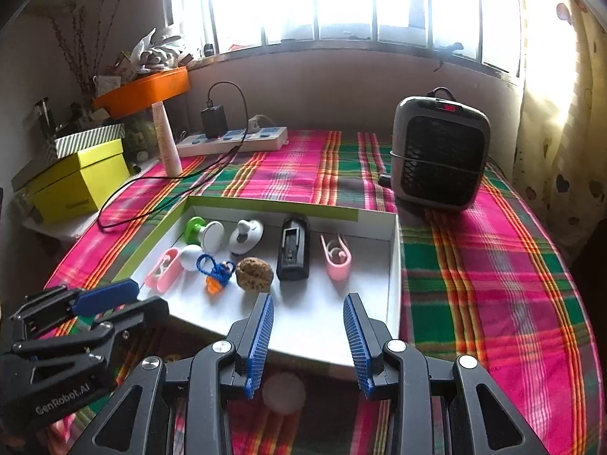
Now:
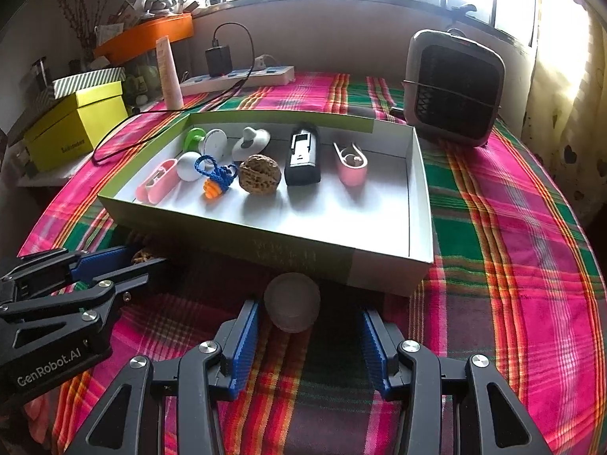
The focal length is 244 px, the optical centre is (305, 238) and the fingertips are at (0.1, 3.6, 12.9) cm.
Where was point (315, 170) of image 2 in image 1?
[304, 269]
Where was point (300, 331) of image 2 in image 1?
[291, 413]
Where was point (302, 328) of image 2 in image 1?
[293, 411]
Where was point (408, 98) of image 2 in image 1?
[394, 172]
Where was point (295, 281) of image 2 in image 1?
[285, 378]
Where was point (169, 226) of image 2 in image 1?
[177, 322]
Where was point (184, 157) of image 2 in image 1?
[187, 250]
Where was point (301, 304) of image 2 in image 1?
[290, 395]
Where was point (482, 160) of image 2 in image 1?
[468, 226]
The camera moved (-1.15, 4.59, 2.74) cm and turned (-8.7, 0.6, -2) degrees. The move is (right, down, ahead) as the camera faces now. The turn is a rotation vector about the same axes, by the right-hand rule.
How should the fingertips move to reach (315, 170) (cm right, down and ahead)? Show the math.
Same point in image 1: (304, 269)
Lens distortion: small
Without the rotation = (304, 269) rotated by (8.7, -0.6, 2) degrees = (301, 232)
Disparity in y = 232 − 170 = 62 px
Pixels from centre = 232 − 238 = -6 px
Depth = (focal length × move down − pixels from centre × move ahead) ÷ disparity = (244 × 4.59 − (-6) × 2.74) ÷ 62 = (1119.96 − (-16.44)) ÷ 62 = 1136.4 ÷ 62 = 18.3 cm
Right of the camera ≈ 0.8 cm
Down from the camera ≈ -5.3 cm
Offset = (right, down, depth) − fingertips = (0.8, -5.3, 18.3) − (0.1, 3.6, 12.9) = (0.7, -8.9, 5.4) cm
Between the fingers? no
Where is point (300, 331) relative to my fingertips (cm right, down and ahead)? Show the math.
Same point in image 1: (291, 413)
Lens distortion: too large to triangulate
Estimated depth ≈ 11.2 cm
Right of the camera ≈ -0.3 cm
Down from the camera ≈ 4.5 cm
Offset = (right, down, depth) − fingertips = (-0.3, 4.5, 11.2) − (0.1, 3.6, 12.9) = (-0.4, 0.9, -1.7) cm
Between the fingers? yes
